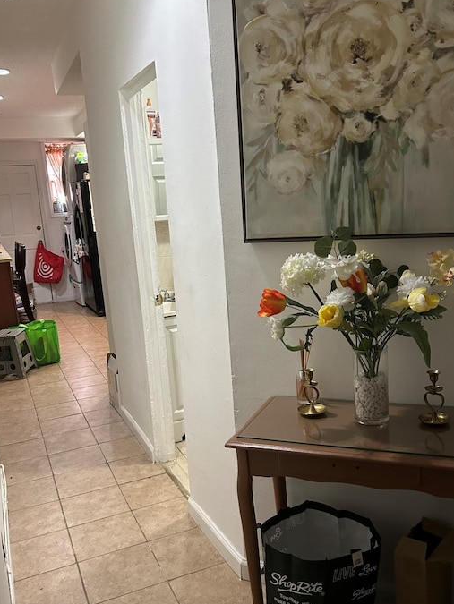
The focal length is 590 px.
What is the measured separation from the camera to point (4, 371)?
5099 mm

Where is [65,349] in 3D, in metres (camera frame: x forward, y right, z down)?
(6.05, -1.66, 0.49)

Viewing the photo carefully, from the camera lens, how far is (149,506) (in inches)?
111

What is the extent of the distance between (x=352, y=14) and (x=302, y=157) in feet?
1.36

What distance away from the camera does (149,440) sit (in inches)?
132

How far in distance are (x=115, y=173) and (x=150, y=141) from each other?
10.3 inches

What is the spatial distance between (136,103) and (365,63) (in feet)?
5.06

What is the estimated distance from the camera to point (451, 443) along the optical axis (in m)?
1.57

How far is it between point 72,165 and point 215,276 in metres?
5.96

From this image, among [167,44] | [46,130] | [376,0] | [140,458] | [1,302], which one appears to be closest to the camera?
[376,0]

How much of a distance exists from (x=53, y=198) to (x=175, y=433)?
21.0 ft

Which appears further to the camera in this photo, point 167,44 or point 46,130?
point 46,130

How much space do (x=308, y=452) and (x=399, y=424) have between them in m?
0.31

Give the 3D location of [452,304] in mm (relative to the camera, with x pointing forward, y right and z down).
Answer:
(1764, 684, 9)

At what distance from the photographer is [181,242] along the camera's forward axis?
2409 mm

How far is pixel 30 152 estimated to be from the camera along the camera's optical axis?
28.4 ft

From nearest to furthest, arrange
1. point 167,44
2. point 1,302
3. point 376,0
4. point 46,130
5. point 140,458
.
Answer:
point 376,0
point 167,44
point 140,458
point 1,302
point 46,130

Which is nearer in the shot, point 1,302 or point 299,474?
point 299,474

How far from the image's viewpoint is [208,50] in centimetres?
195

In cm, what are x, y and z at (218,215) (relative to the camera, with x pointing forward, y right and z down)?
(204, -3, -30)

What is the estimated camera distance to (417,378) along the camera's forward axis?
1.85 m

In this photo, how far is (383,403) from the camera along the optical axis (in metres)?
1.72

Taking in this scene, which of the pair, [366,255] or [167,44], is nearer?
[366,255]
